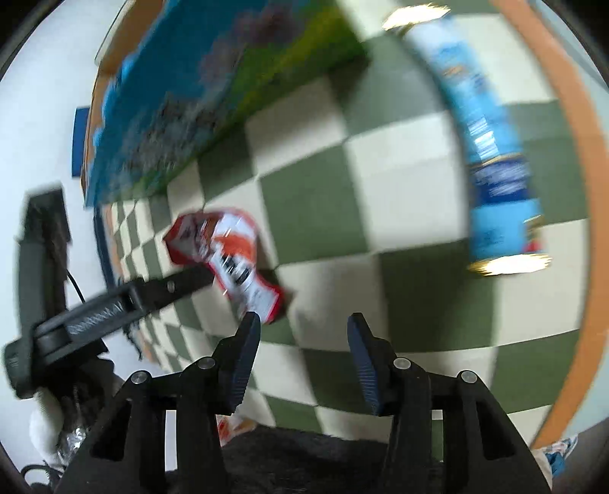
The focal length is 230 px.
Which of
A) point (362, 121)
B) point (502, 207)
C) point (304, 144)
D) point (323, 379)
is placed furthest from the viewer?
point (323, 379)

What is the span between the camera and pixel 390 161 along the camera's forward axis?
0.11m

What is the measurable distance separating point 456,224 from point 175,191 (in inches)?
10.54

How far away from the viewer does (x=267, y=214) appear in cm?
16.7

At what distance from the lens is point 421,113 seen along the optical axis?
97 millimetres

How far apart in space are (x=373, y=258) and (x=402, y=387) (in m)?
0.08

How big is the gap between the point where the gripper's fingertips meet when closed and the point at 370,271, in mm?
48

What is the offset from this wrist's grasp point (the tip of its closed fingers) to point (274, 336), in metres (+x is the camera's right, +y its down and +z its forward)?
(-0.026, 0.031, 0.062)

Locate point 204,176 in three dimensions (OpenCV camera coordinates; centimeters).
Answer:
(-9.3, -7.6, 19.9)

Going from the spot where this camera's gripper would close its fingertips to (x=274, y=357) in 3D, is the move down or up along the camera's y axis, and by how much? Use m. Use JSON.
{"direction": "down", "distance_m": 0.054}

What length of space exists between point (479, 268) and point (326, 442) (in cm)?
22.8

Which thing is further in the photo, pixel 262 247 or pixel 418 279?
pixel 262 247

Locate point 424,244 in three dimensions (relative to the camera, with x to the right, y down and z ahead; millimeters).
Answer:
(65, -7, 115)

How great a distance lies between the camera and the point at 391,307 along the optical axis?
0.434 ft

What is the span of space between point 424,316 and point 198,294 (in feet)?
0.75

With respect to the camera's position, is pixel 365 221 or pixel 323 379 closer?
pixel 365 221

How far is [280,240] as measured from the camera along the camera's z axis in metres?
0.17

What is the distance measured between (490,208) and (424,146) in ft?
0.15

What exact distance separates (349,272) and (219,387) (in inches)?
3.97

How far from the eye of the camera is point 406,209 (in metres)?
0.12

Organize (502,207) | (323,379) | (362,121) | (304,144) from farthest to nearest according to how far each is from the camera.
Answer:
(323,379)
(304,144)
(362,121)
(502,207)

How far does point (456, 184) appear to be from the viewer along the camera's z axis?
97 millimetres

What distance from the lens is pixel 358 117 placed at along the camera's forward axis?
0.384 feet

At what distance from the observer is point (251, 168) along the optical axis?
0.548ft

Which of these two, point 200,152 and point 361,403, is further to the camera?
point 200,152

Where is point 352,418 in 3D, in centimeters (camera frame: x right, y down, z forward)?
(4.3, 14.3, 16.8)

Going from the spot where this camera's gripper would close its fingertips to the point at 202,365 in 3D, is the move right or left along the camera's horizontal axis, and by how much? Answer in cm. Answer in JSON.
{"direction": "left", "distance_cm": 3.7}
